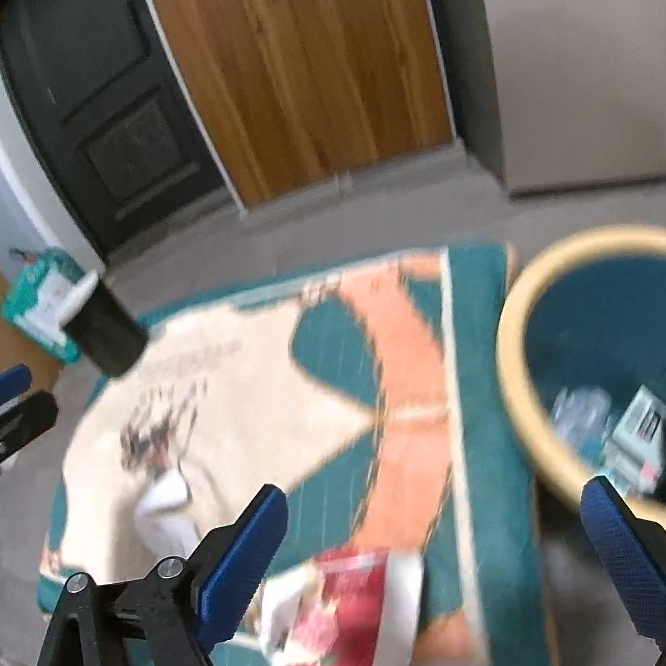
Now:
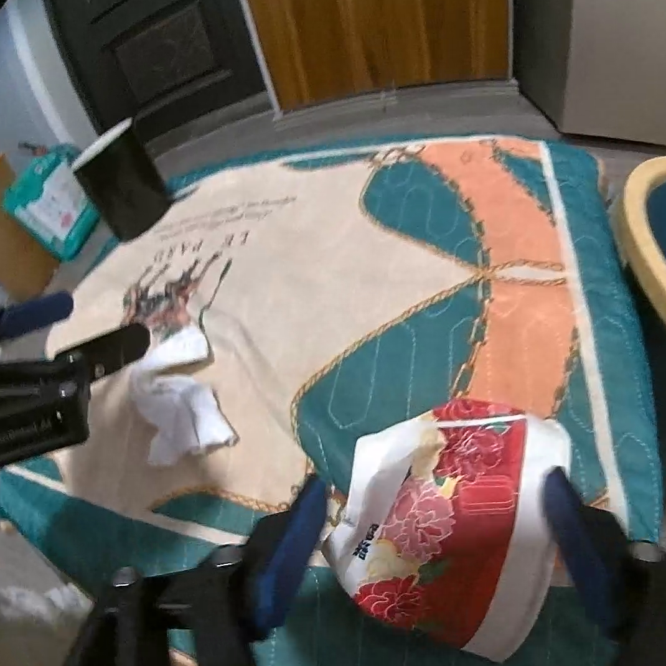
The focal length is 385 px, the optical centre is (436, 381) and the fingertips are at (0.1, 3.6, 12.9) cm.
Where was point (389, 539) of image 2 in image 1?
[298, 639]
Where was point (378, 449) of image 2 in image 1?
[277, 586]
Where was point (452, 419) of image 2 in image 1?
[329, 565]
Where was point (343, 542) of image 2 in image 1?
[265, 644]
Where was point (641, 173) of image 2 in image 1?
[528, 276]
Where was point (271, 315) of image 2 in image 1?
[228, 463]
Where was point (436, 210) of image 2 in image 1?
[346, 353]
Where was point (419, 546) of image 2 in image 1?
[318, 644]
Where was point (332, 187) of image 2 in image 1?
[267, 332]
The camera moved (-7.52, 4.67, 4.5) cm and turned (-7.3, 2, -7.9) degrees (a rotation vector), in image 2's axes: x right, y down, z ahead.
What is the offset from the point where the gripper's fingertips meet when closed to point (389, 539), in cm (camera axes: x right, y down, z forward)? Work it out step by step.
In image 1: (298, 639)
Lens distortion: too large to triangulate
Depth by eye ≈ 11.7 cm
Right of the camera ≈ -1.5 cm
Down from the camera ≈ 5.2 cm
Offset = (right, down, depth) − fingertips = (-1.5, 5.2, 11.7) − (0.1, 3.6, 12.9) = (-1.6, 1.6, -1.2) cm
Between the fingers? maybe
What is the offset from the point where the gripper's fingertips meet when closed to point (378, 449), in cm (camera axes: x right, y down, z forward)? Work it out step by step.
In image 1: (277, 586)
Lens distortion: too large to triangulate
Depth by eye ≈ 12.6 cm
Right of the camera = (x − centre x) × depth ÷ focal length = (378 − 436) × 12.6 ÷ 385 = -1.9 cm
Down from the camera = (y − centre y) × depth ÷ focal length = (449 − 381) × 12.6 ÷ 385 = 2.2 cm
Offset = (right, down, depth) − fingertips = (-1.9, 2.2, 12.6) − (0.1, 3.6, 12.9) = (-2.0, -1.4, -0.3) cm
Between the fingers? maybe
